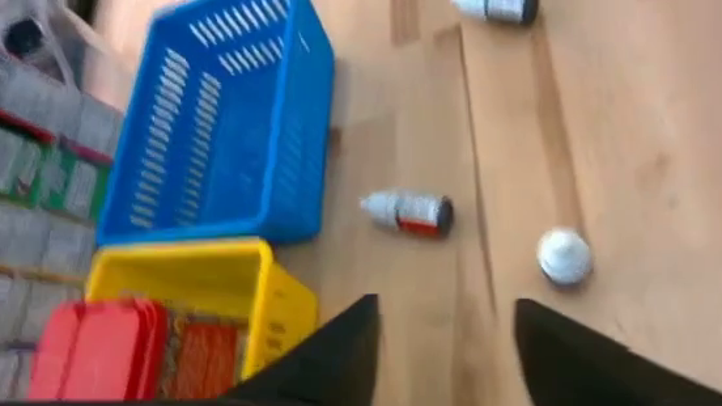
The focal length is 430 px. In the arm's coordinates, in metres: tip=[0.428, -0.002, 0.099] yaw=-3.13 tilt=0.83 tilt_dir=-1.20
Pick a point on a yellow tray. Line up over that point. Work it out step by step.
Yellow tray: at (277, 300)
Going straight down, the gripper lands at: (505, 358)
Offset right in the image ≈ -0.089 m
Offset up in the image ≈ 0.024 m
Image right, in the arm's axes = (cos(yaw), sin(yaw)) = (cos(-3.13), sin(-3.13)) = (-1.000, -0.012)
Image up, in the arm's axes = (-sin(yaw), cos(yaw)) = (0.012, -1.000)
Move = offset right * image right + offset up * image up = -0.089 * (-1.000, -0.012) + 0.024 * (0.012, -1.000) = (0.089, -0.023) m
Target = tip + move = (0.428, -0.002) + (0.089, -0.023) = (0.517, -0.025) m
Distance to move = sqrt(0.089^2 + (-0.023)^2) = 0.092 m
Lined up before the move (within 0.02 m)? 0.092 >= 0.02, so no
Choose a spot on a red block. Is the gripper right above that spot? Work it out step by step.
Red block: at (100, 350)
Going straight down, the gripper lands at: (505, 358)
Offset right in the image ≈ -0.134 m
Offset up in the image ≈ -0.001 m
Image right, in the arm's axes = (cos(yaw), sin(yaw)) = (cos(-3.13), sin(-3.13)) = (-1.000, -0.012)
Image up, in the arm's axes = (-sin(yaw), cos(yaw)) = (0.012, -1.000)
Move = offset right * image right + offset up * image up = -0.134 * (-1.000, -0.012) + (-0.001) * (0.012, -1.000) = (0.134, 0.003) m
Target = tip + move = (0.428, -0.002) + (0.134, 0.003) = (0.562, 0.001) m
Distance to move = sqrt(0.134^2 + 0.003^2) = 0.134 m
Lined up (within 0.02 m)? 0.134 >= 0.02, so no
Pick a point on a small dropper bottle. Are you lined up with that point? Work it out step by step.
Small dropper bottle: at (408, 214)
Going straight down, the gripper lands at: (505, 358)
Offset right in the image ≈ -0.035 m
Offset up in the image ≈ 0.064 m
Image right, in the arm's axes = (cos(yaw), sin(yaw)) = (cos(-3.13), sin(-3.13)) = (-1.000, -0.012)
Image up, in the arm's axes = (-sin(yaw), cos(yaw)) = (0.012, -1.000)
Move = offset right * image right + offset up * image up = -0.035 * (-1.000, -0.012) + 0.064 * (0.012, -1.000) = (0.036, -0.064) m
Target = tip + move = (0.428, -0.002) + (0.036, -0.064) = (0.464, -0.066) m
Distance to move = sqrt(0.036^2 + (-0.064)^2) = 0.073 m
Lined up (within 0.02 m)? 0.073 >= 0.02, so no
